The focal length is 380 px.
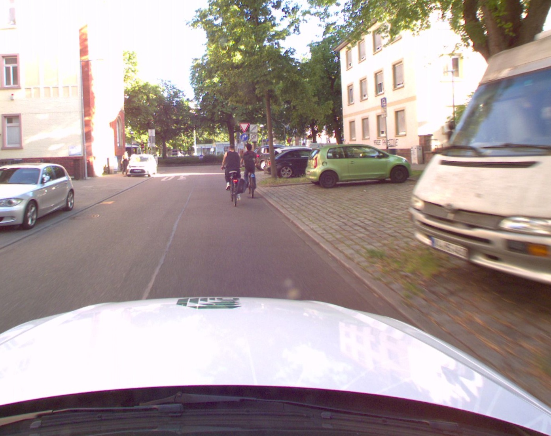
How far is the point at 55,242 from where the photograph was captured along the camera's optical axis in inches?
260

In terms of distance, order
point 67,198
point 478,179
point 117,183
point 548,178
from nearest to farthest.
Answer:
point 548,178 < point 478,179 < point 67,198 < point 117,183

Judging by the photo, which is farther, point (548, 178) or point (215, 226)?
point (215, 226)

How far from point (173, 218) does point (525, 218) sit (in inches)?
266

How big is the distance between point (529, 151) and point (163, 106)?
45673mm

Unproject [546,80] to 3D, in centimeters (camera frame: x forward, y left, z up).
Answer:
(399, -247, 130)

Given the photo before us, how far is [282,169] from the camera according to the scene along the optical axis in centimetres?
1880

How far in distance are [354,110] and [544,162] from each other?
101 ft

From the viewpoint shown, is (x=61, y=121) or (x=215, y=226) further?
(x=61, y=121)

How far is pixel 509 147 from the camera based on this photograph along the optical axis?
4.11 metres

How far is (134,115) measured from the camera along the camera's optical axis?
36.2 metres

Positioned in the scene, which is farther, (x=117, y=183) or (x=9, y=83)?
(x=9, y=83)

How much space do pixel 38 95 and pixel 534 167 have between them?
26.5m

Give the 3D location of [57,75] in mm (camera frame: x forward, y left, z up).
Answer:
(21993, 14355, 9025)

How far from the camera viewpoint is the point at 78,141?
2296 cm

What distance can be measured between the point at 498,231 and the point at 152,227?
232 inches

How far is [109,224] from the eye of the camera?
806 cm

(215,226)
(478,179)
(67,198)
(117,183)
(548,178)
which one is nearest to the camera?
(548,178)

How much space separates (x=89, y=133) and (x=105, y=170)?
3985mm

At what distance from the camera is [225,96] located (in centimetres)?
1565

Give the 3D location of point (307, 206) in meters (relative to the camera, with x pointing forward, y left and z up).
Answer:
(10.34, -0.71, 0.33)

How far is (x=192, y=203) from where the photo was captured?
1112 centimetres

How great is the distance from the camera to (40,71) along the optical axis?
71.3 feet
